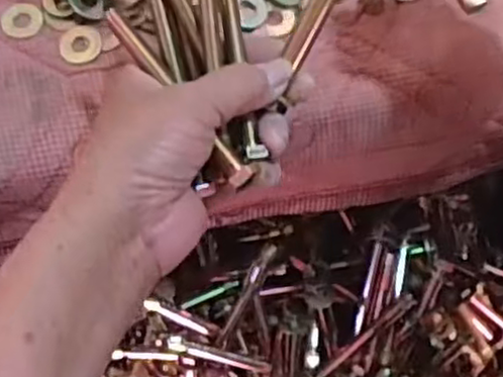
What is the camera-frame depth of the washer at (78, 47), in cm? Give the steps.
Opposite edges: (58, 45), (102, 45)
Real size across the view ≈ 2.5 cm
Size in pixels = 102 − 58 = 44 px
Focal length ≈ 700 px
Distance from the camera = focal length × real size / size in pixels = 700 × 2.5 / 44 = 39.8 cm
